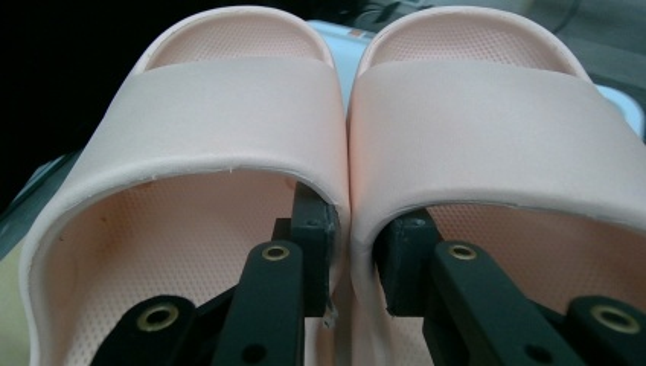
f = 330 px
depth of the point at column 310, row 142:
9 centimetres
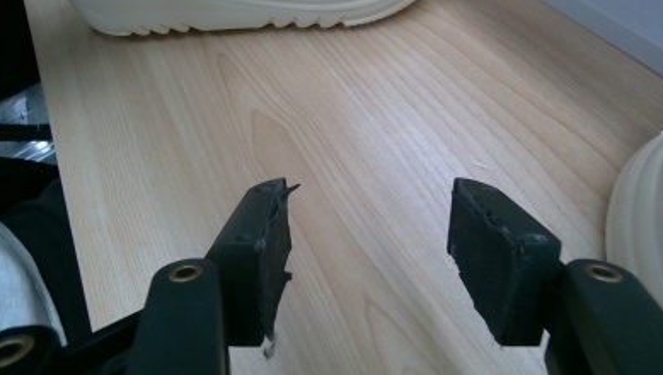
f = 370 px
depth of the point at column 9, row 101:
123 centimetres
